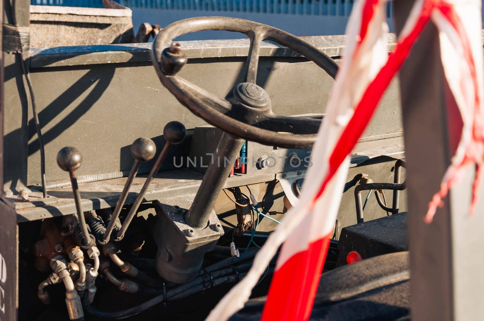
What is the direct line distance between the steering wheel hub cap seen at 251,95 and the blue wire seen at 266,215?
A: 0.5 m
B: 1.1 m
A
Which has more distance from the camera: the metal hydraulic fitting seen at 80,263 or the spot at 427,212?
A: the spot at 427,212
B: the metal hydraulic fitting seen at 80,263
B
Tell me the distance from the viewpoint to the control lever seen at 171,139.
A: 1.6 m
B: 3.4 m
A
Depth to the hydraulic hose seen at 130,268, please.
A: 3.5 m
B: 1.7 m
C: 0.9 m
B
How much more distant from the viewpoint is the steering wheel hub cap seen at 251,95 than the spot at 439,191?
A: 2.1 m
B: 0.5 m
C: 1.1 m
B
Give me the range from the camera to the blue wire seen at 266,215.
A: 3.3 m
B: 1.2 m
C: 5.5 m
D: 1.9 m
D
